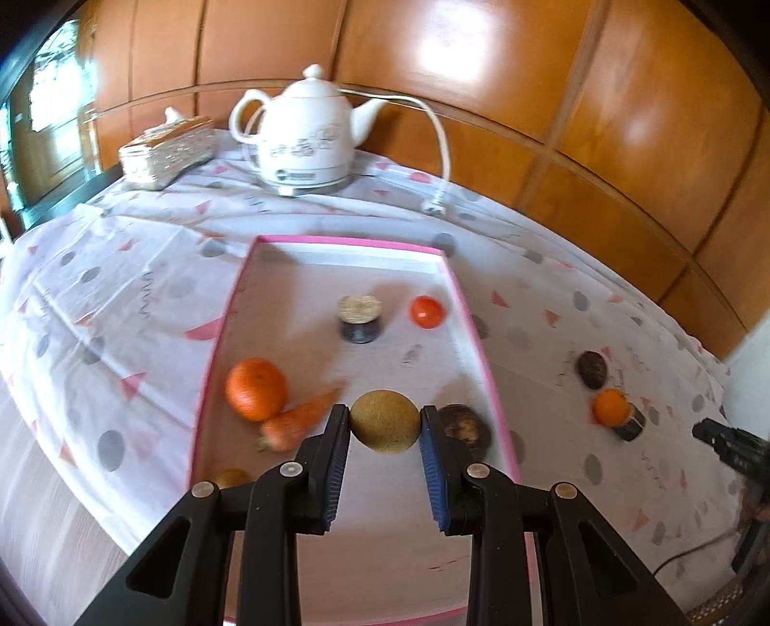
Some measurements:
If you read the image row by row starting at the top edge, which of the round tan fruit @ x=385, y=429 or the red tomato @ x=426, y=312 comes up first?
The red tomato.
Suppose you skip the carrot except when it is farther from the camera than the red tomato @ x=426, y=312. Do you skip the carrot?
Yes.
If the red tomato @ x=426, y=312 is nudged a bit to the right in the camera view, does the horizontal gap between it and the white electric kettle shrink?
No.
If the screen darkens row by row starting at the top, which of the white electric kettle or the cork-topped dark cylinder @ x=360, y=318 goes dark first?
The white electric kettle.
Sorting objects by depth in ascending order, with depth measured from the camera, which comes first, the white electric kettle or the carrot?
The carrot.
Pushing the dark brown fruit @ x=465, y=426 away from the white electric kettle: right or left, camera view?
Right.
